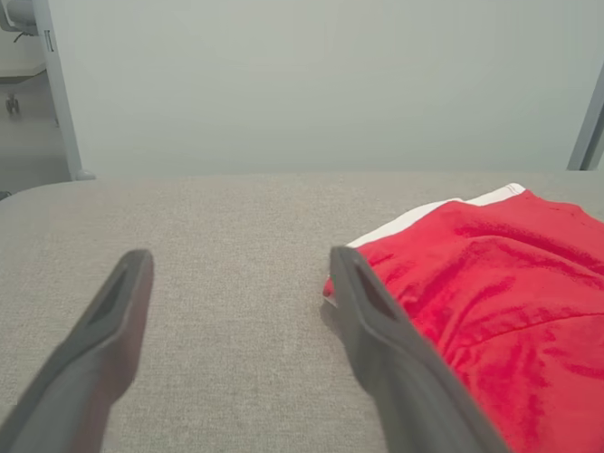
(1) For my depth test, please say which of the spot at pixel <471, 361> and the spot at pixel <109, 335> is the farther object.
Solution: the spot at pixel <471, 361>
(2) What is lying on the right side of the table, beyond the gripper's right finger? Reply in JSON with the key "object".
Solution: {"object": "red cloth with a white edge"}
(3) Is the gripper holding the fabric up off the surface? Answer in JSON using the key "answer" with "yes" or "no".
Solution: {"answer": "no"}
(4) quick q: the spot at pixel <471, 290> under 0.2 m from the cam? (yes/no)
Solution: no
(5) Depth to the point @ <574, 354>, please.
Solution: 0.278 m
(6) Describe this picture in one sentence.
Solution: A gripper's two dark fingers reach over a grey surface where a piece of red fabric with a white edge lies on the right, with a pale panel behind.
